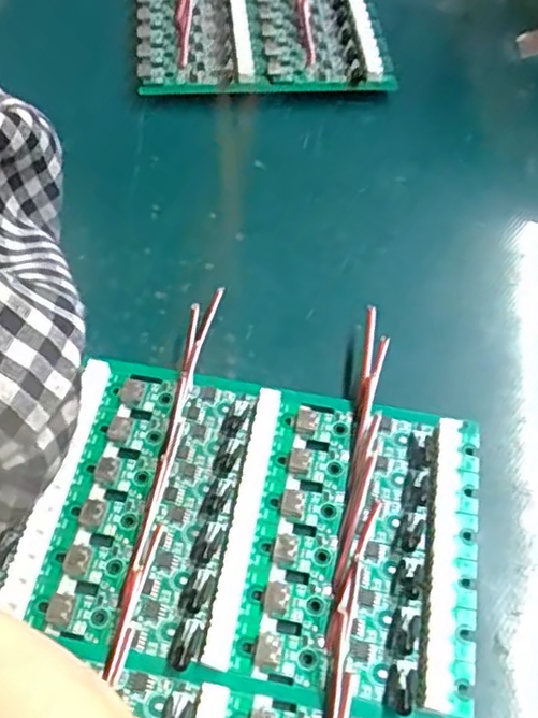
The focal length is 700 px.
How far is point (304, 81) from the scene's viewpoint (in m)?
0.354

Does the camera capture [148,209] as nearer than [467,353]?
No

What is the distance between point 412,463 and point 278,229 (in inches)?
4.88

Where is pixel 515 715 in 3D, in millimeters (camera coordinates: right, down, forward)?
(71, 102, 194)

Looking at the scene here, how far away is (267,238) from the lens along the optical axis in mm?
305

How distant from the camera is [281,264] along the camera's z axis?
29.6cm

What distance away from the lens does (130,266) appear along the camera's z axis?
290mm

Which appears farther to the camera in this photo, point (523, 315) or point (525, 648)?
point (523, 315)

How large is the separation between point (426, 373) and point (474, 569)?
8.0 centimetres

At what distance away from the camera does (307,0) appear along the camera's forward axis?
38.8 cm

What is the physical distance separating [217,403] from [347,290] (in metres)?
0.078

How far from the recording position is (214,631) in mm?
199

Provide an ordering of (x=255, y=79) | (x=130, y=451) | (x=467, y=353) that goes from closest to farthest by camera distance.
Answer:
(x=130, y=451) → (x=467, y=353) → (x=255, y=79)

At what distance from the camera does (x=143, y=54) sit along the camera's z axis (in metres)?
0.363

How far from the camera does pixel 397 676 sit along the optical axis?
0.638 feet

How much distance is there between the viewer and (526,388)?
262 millimetres

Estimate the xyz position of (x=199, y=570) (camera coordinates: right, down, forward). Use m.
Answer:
(-0.022, 0.066, 0.211)

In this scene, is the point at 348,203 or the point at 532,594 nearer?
the point at 532,594

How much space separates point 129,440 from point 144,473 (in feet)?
0.045

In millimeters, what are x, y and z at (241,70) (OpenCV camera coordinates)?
(-14, -139, 355)

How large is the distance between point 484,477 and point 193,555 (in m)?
0.102

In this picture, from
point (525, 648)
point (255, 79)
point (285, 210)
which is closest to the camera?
point (525, 648)

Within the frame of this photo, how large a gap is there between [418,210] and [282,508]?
0.542 feet
